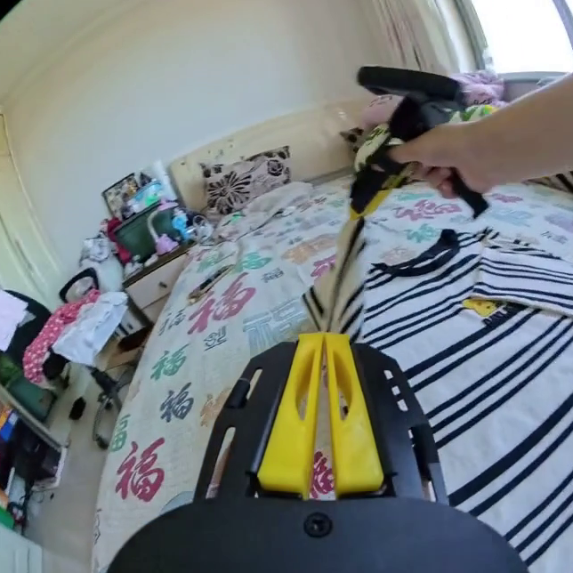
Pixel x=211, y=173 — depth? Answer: 76.6 in.
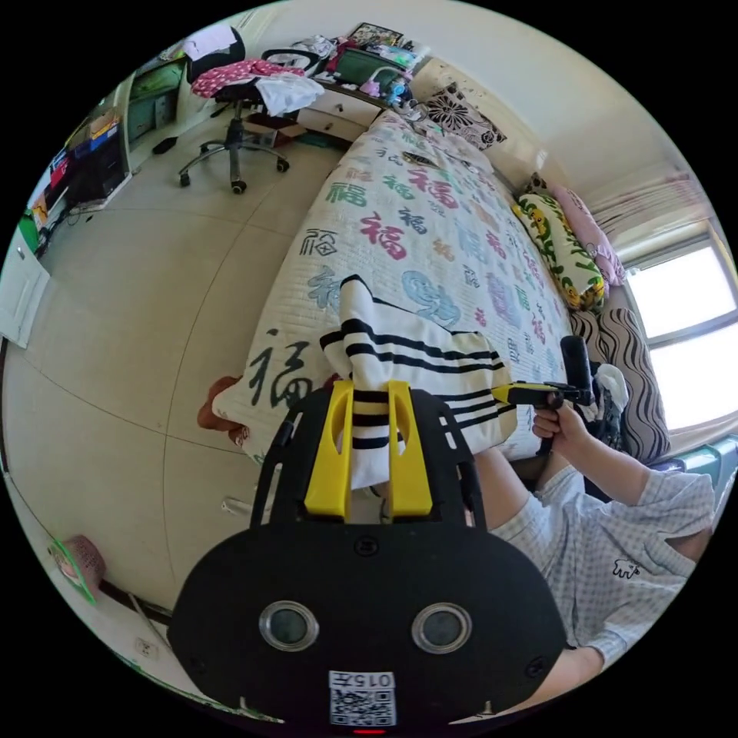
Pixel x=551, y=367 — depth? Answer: 33.1 in.
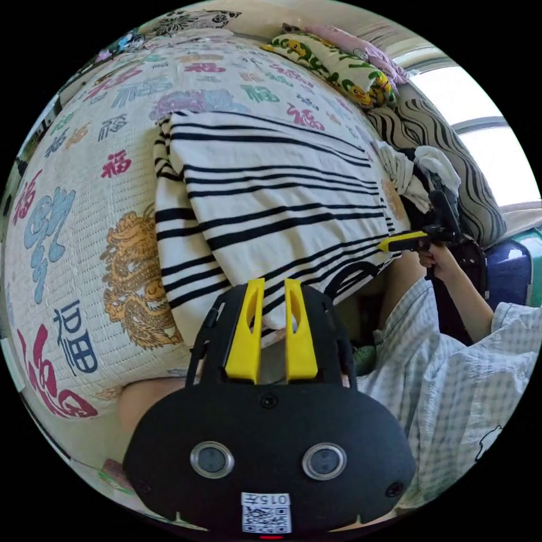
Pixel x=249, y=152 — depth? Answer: 8.5 in.
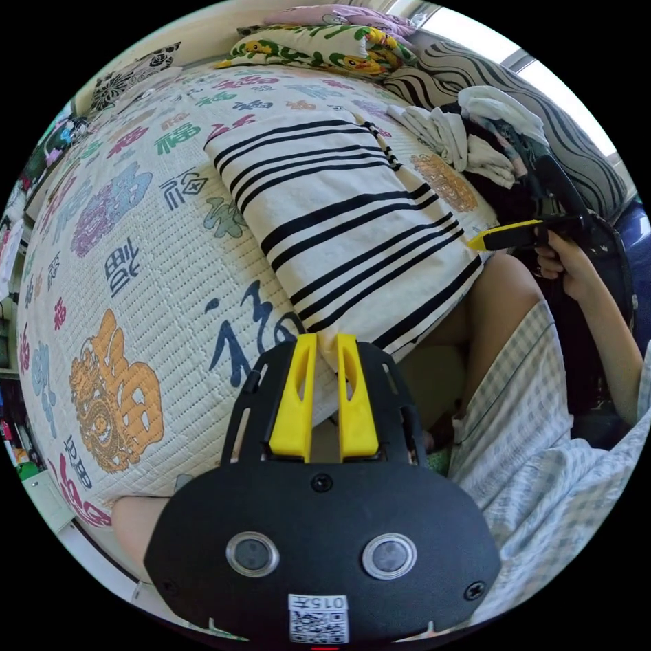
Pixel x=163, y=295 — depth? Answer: 7.6 in.
